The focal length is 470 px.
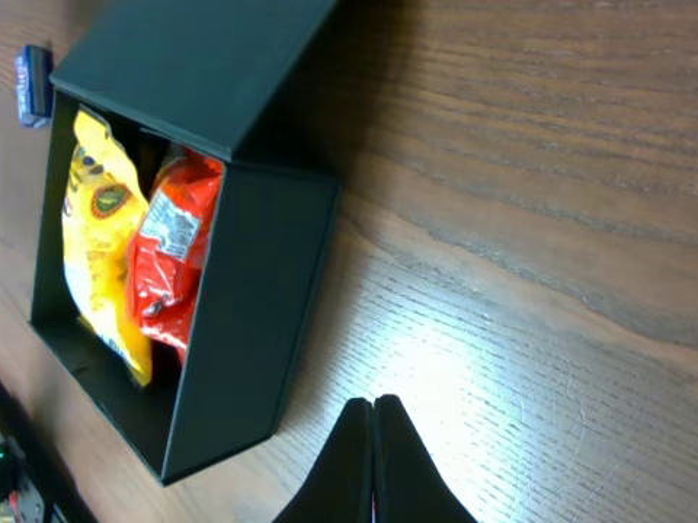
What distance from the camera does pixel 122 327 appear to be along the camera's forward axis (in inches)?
12.19

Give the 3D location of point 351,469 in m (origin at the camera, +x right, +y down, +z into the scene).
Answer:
(0.000, 0.029, 0.065)

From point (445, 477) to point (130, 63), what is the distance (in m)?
0.29

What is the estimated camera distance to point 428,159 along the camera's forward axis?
23.7cm

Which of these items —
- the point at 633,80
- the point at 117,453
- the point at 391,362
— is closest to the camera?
the point at 633,80

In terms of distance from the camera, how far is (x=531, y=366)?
0.21 m

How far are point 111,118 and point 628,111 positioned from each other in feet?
1.06

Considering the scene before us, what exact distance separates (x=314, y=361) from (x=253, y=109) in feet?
0.50

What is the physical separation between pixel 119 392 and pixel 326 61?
250 mm

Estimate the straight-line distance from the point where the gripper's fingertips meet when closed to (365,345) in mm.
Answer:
173

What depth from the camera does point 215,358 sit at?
252 mm

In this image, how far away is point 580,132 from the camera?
7.57 inches

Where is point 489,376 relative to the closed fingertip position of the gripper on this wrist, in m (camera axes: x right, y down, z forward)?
(0.064, 0.021, 0.128)

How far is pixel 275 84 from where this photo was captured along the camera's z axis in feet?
0.70

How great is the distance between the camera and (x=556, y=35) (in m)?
0.20

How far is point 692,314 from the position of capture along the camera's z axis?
6.72 inches

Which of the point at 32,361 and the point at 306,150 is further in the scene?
the point at 32,361

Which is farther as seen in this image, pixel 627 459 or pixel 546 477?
pixel 546 477

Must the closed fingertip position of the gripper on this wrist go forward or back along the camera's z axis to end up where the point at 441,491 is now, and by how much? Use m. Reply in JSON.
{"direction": "back", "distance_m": 0.036}

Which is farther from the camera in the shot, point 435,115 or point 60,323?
point 60,323

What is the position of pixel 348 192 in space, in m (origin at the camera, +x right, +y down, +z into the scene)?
(0.000, -0.039, 0.270)

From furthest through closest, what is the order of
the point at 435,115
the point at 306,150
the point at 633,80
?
1. the point at 306,150
2. the point at 435,115
3. the point at 633,80

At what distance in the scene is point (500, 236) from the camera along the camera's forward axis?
21.6 centimetres

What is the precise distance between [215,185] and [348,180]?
7.2cm

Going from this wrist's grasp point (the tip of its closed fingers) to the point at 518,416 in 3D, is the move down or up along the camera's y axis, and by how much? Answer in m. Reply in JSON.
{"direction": "down", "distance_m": 0.037}

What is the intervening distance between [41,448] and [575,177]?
64.8 cm

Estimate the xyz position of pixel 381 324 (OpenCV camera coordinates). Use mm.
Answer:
(18, 35, 260)
